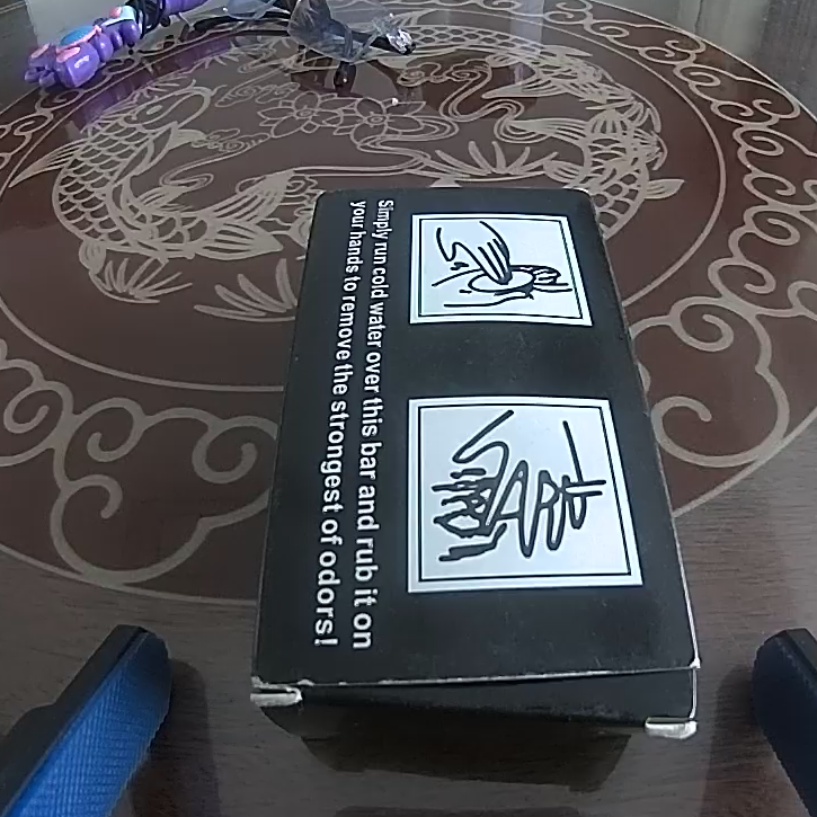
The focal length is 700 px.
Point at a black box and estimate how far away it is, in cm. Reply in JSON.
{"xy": [472, 538], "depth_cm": 9.1}
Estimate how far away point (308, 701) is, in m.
0.08
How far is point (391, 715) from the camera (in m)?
0.08
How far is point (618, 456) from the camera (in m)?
0.10
